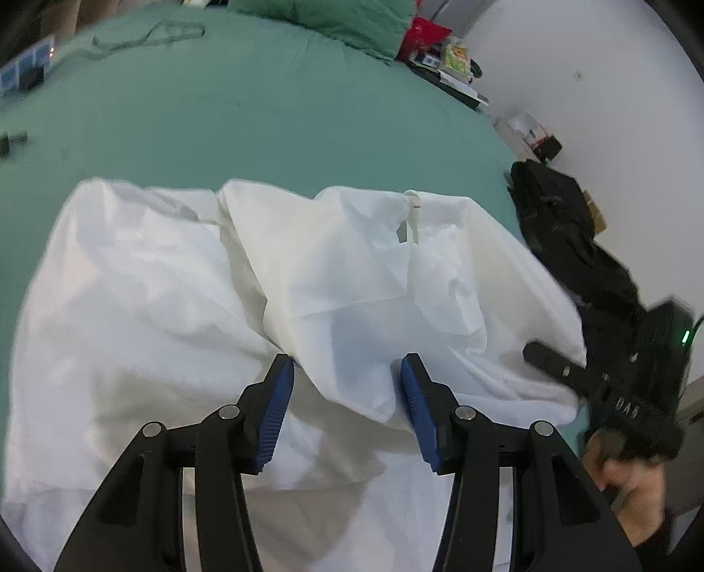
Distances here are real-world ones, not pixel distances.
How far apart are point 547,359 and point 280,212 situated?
204 mm

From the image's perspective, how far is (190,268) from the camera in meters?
0.137

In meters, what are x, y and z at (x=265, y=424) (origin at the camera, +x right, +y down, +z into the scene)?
(-0.026, 0.042, 0.074)

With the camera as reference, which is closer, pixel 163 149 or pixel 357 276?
pixel 357 276

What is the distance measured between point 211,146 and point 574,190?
0.782 meters

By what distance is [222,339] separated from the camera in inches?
5.06

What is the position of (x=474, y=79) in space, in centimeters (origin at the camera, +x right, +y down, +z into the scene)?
(84.3, -141.0, 134.8)

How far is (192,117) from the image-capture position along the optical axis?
7.92 inches

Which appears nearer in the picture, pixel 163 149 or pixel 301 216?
pixel 301 216

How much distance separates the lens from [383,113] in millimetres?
388

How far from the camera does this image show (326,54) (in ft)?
1.535

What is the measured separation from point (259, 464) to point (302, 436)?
2.87 inches

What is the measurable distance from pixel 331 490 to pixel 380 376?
7.6cm

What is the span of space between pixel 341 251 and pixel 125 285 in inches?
4.80

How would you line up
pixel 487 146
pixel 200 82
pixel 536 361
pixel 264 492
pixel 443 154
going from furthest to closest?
1. pixel 487 146
2. pixel 443 154
3. pixel 200 82
4. pixel 536 361
5. pixel 264 492

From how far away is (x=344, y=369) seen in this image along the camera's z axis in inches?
4.61

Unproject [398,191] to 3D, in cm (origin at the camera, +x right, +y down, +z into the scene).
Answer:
(5.1, -10.2, 28.3)

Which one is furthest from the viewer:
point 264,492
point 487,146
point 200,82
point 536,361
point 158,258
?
point 487,146

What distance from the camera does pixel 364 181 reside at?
0.866 ft

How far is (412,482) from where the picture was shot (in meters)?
0.142

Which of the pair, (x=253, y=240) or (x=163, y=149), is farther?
(x=163, y=149)

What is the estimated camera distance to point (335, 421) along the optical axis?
0.460ft

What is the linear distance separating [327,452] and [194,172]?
21.5 centimetres
